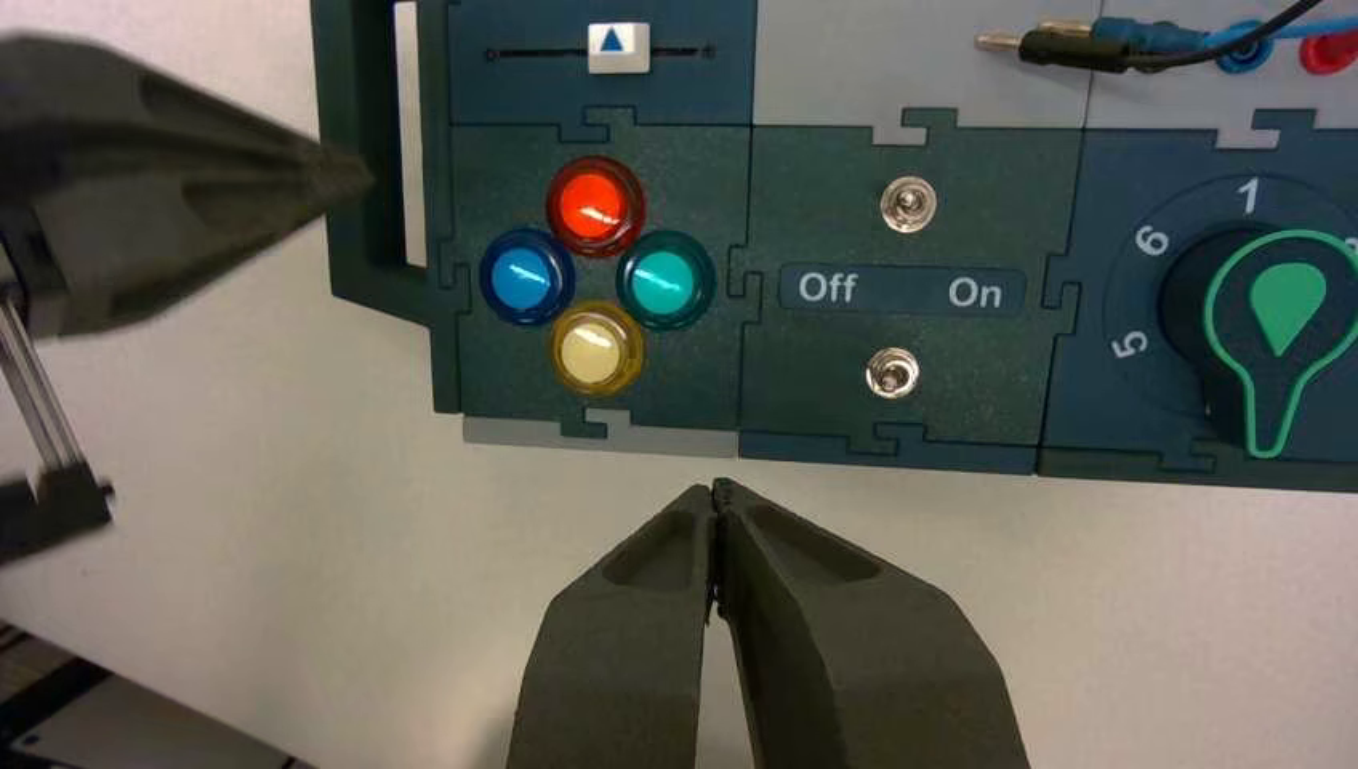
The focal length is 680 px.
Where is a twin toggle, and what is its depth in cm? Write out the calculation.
Pixel: (908, 202)
Opposite edges: (879, 205), (937, 205)
Apparent span = 937 - 879 = 58 px
Physical span ~ 1.7 cm
Distance from the camera = focal length * physical span / apparent span = 680 * 1.7 / 58 = 19.9 cm
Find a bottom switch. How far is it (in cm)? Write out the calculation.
Pixel: (891, 374)
Opposite edges: (865, 374), (920, 374)
Apparent span = 920 - 865 = 55 px
Physical span ~ 1.7 cm
Distance from the camera = focal length * physical span / apparent span = 680 * 1.7 / 55 = 21.0 cm
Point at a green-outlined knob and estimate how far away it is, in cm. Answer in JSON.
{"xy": [1283, 321], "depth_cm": 18.7}
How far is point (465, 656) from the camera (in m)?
0.371
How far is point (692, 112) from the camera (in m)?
0.215
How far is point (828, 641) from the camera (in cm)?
7.4
